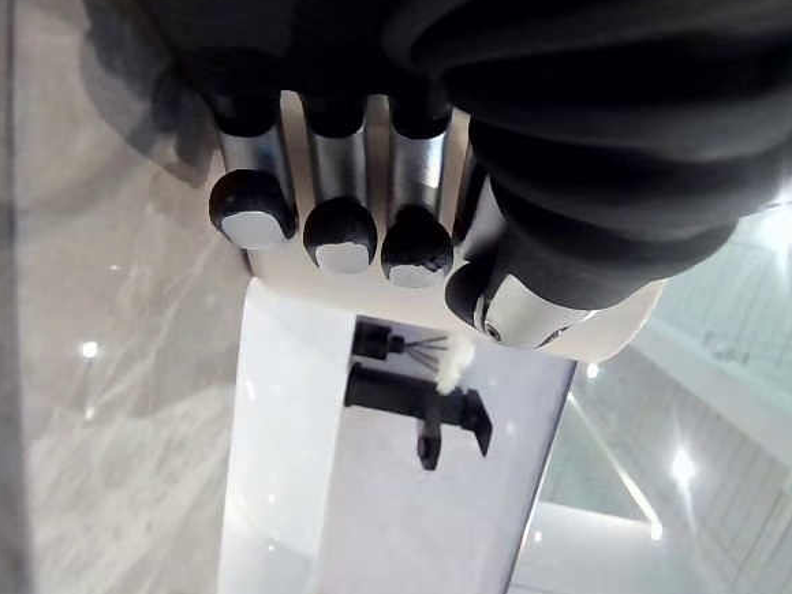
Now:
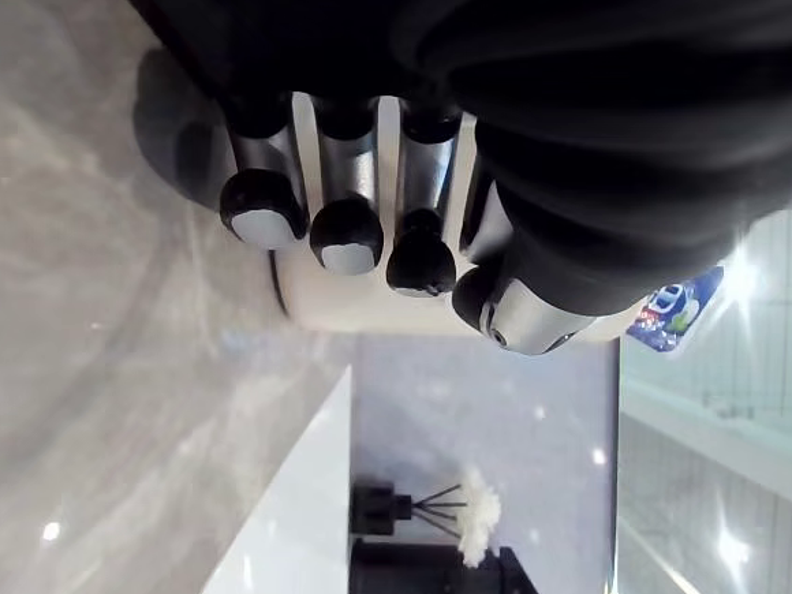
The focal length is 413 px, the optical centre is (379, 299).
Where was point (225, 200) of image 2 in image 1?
on the gripper
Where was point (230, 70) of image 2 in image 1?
on the gripper
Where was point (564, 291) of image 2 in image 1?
on the gripper
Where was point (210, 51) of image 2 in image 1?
on the gripper
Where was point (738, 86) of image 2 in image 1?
on the gripper
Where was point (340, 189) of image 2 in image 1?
on the gripper
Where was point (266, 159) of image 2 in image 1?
on the gripper
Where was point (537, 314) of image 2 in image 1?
on the gripper
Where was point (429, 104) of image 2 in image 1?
on the gripper
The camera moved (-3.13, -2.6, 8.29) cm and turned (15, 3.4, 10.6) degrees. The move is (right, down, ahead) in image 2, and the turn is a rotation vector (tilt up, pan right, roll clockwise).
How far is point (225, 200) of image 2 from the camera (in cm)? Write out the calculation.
Match in image 1: it moves with the camera, so can't triangulate
Depth ≈ 9.5 cm
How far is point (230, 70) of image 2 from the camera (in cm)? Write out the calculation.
Match in image 1: it moves with the camera, so can't triangulate
Depth ≈ 7.8 cm
